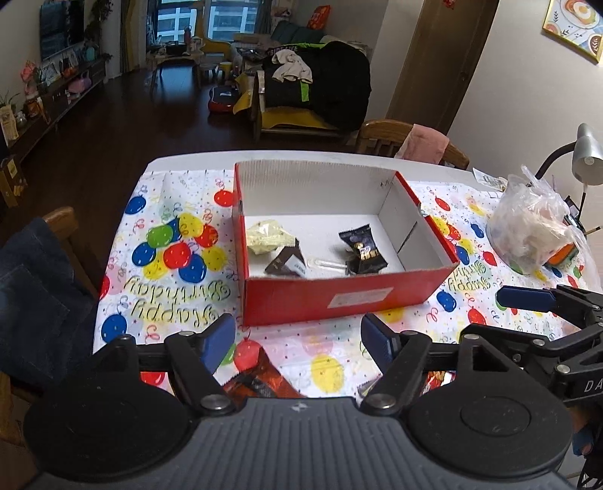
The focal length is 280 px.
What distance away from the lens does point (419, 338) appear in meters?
0.09

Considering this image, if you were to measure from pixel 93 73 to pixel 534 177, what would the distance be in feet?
14.27

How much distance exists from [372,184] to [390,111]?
2139 millimetres

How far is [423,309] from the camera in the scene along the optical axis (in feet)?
1.33

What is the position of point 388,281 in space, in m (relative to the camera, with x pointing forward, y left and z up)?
(0.314, -0.105, -0.035)

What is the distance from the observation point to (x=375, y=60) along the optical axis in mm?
1763

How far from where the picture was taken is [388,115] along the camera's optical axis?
220.3 centimetres

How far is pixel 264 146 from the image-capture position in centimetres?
200.2

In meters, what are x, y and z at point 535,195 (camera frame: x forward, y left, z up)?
(0.465, -0.544, 0.129)

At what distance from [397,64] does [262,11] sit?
3.12 metres

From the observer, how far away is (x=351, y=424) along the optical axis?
2.07 inches

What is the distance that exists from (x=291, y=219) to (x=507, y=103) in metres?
1.15

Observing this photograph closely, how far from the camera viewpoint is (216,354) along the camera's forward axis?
0.359 ft

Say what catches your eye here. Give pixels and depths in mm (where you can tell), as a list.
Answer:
- balloon-print tablecloth [166, 264]: 377 mm
- brown packet [288, 262]: 383 mm
- red-orange foil packet [260, 381]: 255 mm
- pale yellow packet [268, 238]: 374 mm
- black packet [364, 251]: 409 mm
- clear wrapper [326, 263]

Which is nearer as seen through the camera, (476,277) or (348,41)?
(476,277)

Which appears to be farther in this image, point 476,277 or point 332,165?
point 476,277

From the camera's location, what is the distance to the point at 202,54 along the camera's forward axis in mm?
2561

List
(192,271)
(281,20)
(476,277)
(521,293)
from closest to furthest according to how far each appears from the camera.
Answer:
(521,293), (192,271), (476,277), (281,20)
